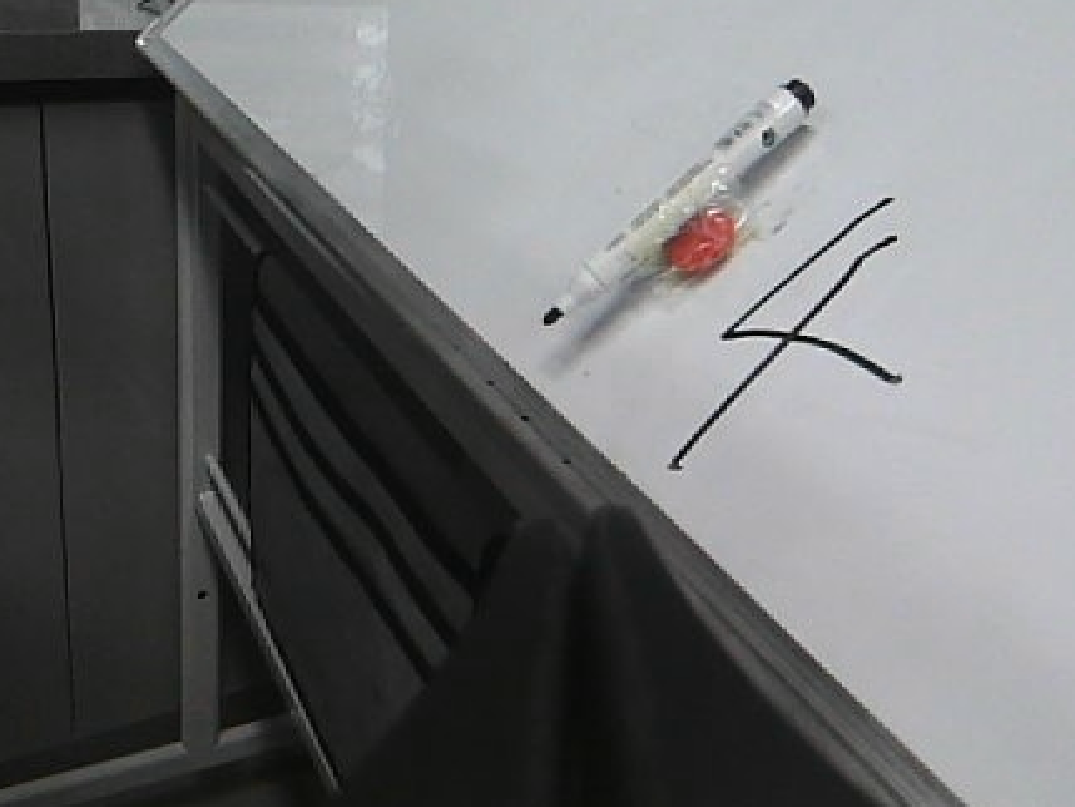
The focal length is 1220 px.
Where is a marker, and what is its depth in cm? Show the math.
Location: (775, 116)
Edge pixels: (558, 320), (807, 88)
Span in the image = √((807 − 558)² + (320 − 88)²) = 340 px
True span ≈ 12.8 cm
Distance from the camera = focal length × true span ÷ span in the image = 1220 × 12.8 ÷ 340 = 45.9 cm
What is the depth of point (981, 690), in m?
0.302
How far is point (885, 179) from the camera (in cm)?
42.8
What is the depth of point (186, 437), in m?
1.168
